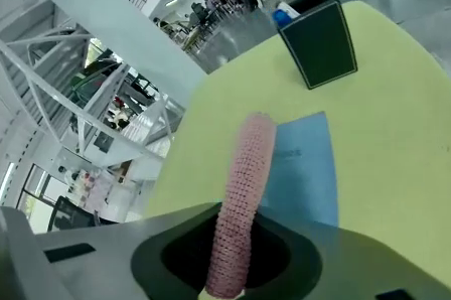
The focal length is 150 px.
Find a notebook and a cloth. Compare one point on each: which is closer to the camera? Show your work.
Notebook: at (305, 169), depth ≈ 16.1 cm
Cloth: at (250, 162), depth ≈ 9.2 cm
Compare the depths: 9.2 < 16.1
Closer: cloth
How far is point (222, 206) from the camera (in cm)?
8.6
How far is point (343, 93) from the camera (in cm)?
18.4
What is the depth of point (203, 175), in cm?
28.7
